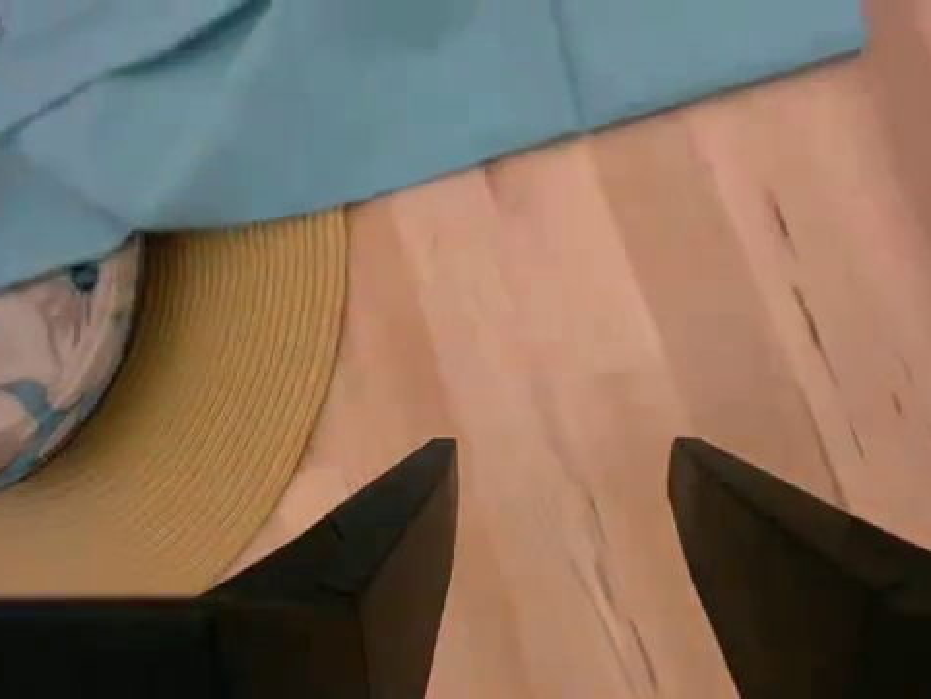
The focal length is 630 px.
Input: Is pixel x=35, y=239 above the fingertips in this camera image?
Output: Yes.
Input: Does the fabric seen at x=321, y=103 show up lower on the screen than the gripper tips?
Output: No.
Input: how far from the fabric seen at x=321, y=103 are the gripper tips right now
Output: Approx. 0.239 m.
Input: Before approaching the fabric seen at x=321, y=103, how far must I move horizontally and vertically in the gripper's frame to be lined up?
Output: Left 0.095 m, up 0.062 m.
